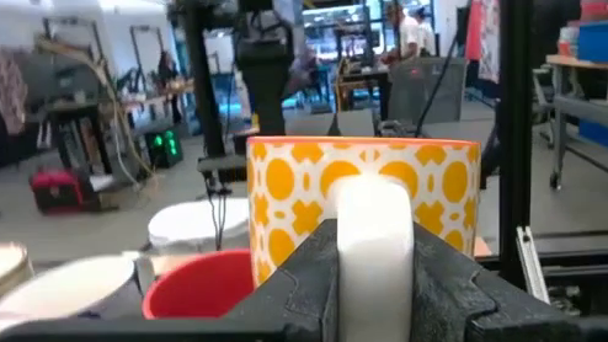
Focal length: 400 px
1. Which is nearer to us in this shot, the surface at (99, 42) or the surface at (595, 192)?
The surface at (595, 192)
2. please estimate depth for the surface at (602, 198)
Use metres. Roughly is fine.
2.7 metres
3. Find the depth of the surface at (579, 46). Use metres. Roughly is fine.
2.2 metres
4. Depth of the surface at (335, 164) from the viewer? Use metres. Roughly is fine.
0.1 metres
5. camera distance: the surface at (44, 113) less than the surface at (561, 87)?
No
